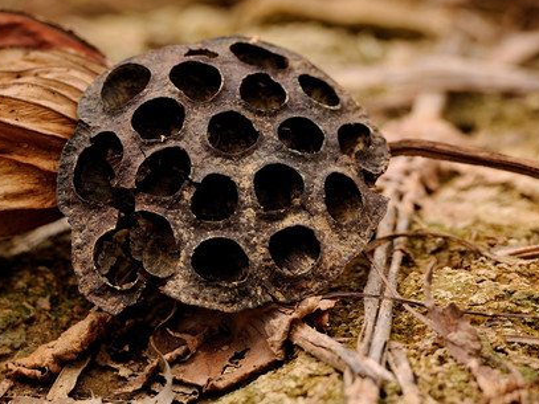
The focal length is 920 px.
**Estimate the real-world distance between the dried lotus seed pod seen at 217,178 and the spot at 211,268.**
0.024 metres

**Measure the spot at 171,286 to the fallen leaf seen at 240,342, straight line.**
0.026 metres

**How far back from the dried lotus seed pod seen at 217,178 is the spot at 501,199 along the optical axis?**
0.074 metres

**how far apart the spot at 452,282 and the spot at 501,199**
0.073 metres

**camera to the fallen leaf seen at 240,342 distance pls**
0.247 metres

**Give me the depth of the spot at 171,286.**
0.237 metres

